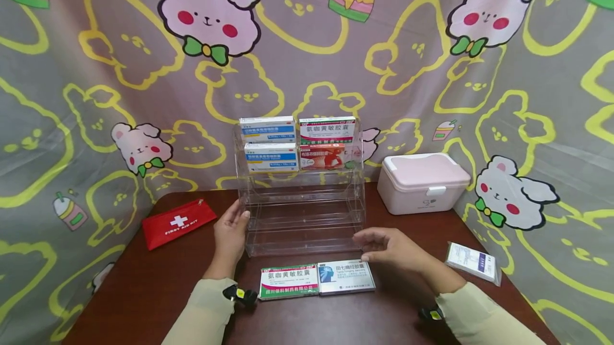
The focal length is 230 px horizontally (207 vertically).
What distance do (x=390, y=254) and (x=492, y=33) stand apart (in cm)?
61.8

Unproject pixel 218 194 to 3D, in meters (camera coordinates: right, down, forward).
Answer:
(-0.347, 0.094, 0.882)

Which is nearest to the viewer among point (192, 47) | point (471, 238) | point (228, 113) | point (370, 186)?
point (192, 47)

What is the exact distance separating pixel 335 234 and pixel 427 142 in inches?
17.85

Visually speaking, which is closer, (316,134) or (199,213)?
(316,134)

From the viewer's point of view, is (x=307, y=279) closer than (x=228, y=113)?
Yes

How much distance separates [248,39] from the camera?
47.0cm

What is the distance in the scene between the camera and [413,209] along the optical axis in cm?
69.5

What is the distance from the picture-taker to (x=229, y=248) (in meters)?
0.488

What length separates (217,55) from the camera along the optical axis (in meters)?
0.501

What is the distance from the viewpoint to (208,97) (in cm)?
57.3

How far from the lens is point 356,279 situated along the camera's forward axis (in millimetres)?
533

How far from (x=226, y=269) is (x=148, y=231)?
36.6 cm

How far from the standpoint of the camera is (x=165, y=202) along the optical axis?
84.5cm

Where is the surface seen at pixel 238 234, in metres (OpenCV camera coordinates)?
(-0.158, 0.157, 0.517)

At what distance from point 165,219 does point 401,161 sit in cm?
76.6

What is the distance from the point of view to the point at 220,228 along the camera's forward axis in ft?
1.706

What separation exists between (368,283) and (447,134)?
1.854ft

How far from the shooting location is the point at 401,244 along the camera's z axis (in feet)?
1.471

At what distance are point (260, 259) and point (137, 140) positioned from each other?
52.6 centimetres

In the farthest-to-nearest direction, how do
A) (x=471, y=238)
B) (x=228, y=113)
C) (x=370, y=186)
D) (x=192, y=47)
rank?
(x=370, y=186)
(x=471, y=238)
(x=228, y=113)
(x=192, y=47)

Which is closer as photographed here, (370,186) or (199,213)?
(199,213)

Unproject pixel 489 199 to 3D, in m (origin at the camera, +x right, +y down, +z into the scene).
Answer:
(0.442, 0.071, 0.549)
